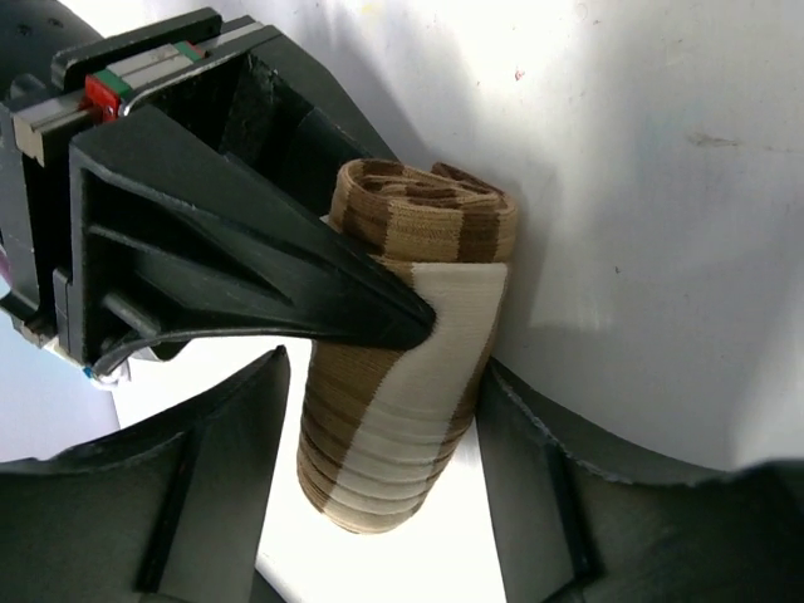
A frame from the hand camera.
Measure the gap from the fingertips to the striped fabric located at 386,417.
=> The gap is 0.028 meters.
